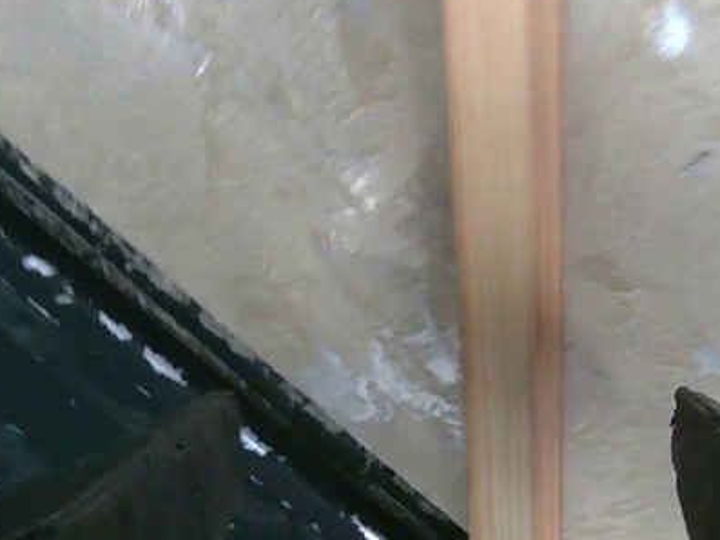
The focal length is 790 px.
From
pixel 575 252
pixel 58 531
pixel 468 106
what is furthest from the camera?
pixel 575 252

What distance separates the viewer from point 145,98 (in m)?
0.160

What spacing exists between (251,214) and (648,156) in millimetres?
81

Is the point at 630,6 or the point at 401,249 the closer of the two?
the point at 630,6

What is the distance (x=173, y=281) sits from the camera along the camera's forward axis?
6.89 inches

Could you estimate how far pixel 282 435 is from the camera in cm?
19.0

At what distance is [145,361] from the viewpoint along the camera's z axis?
0.187 metres

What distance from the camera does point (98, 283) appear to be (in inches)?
7.09

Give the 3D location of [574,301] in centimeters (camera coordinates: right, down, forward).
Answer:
(4.5, 0.7, 16.2)

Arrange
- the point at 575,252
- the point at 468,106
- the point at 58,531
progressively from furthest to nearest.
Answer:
1. the point at 575,252
2. the point at 468,106
3. the point at 58,531

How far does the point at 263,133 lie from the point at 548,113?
5.6cm

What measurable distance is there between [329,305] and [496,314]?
0.039 m

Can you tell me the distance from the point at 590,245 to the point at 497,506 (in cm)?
5.8

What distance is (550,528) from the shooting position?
0.169 m

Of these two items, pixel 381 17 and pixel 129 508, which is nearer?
pixel 129 508

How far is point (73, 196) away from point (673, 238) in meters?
0.123

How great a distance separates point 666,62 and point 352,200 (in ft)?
0.218

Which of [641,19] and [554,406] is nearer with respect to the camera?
[641,19]

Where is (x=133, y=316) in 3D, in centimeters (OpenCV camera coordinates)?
(-4.9, 1.0, 18.2)

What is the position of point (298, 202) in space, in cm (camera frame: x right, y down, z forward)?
(-1.2, -1.4, 16.3)

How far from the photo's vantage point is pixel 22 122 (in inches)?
6.51

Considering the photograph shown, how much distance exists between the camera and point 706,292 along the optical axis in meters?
0.157

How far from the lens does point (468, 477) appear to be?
0.167 meters
